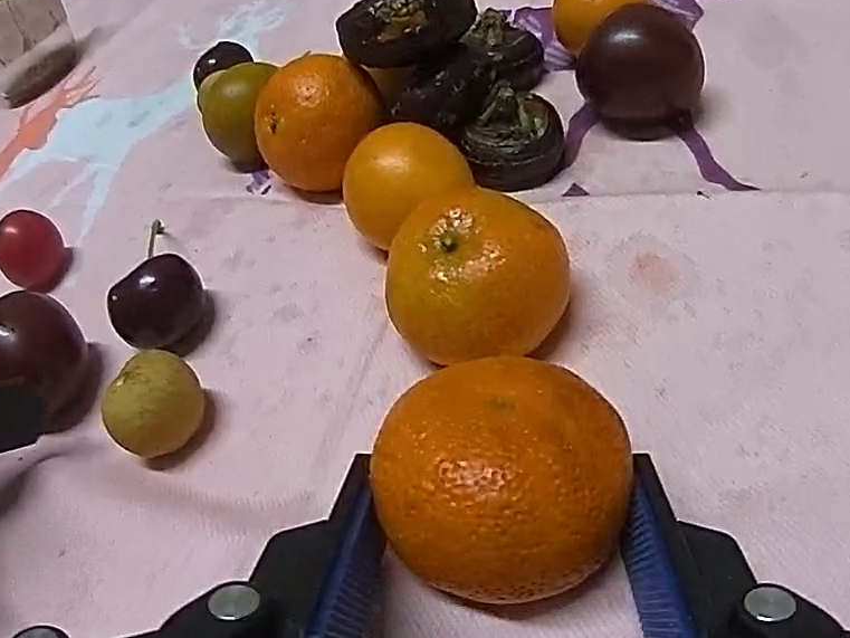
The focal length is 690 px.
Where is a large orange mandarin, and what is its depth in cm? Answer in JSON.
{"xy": [503, 458], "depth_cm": 9.6}
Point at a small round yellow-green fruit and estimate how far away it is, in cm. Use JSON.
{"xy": [155, 403], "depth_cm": 14.7}
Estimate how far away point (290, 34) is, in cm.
32.6
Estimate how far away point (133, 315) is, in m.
0.17
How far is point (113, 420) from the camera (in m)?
0.15
